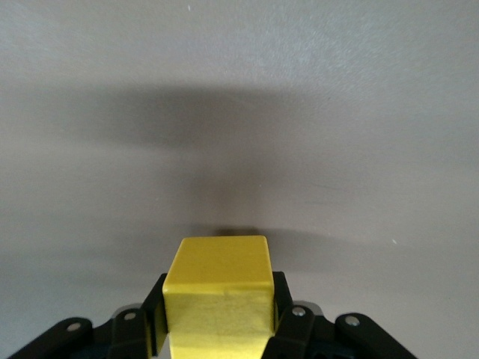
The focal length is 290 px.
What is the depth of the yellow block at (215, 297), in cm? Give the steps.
True size: about 4.7 cm
Edge pixels: (164, 299), (273, 296)
Size in the image = sqrt((273 - 164)^2 + (299 - 296)^2) = 109 px
Depth = focal length * true size / size in the image = 290 * 4.7 / 109 = 12.5 cm
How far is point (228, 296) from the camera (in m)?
0.122
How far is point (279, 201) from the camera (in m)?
0.177
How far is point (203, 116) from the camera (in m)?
0.164
